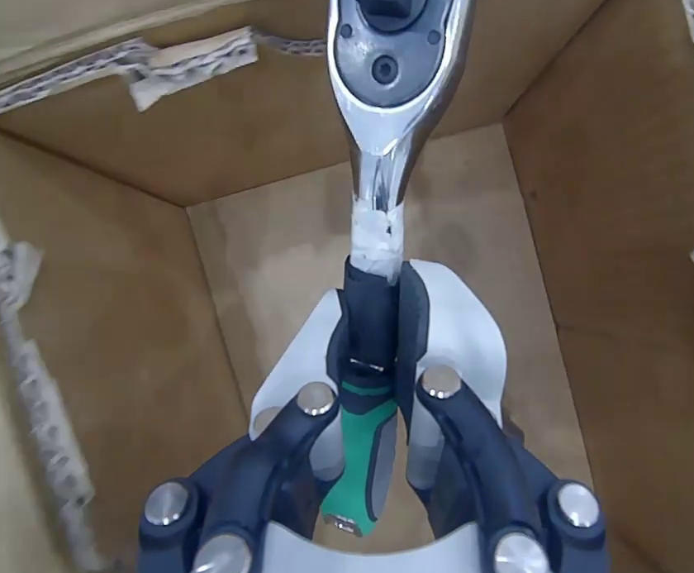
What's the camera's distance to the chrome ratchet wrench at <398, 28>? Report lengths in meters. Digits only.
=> 0.078
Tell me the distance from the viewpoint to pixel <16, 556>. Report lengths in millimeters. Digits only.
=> 118
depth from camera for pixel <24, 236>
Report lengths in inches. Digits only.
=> 5.3
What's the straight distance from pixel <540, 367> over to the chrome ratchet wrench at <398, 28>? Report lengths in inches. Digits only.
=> 9.8
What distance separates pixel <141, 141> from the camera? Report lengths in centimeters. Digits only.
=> 16.5
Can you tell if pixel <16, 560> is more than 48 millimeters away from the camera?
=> yes
